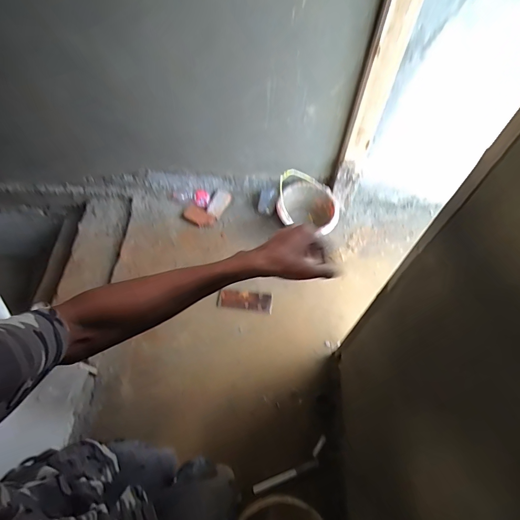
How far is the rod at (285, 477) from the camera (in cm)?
129.2
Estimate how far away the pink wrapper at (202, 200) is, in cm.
183.4
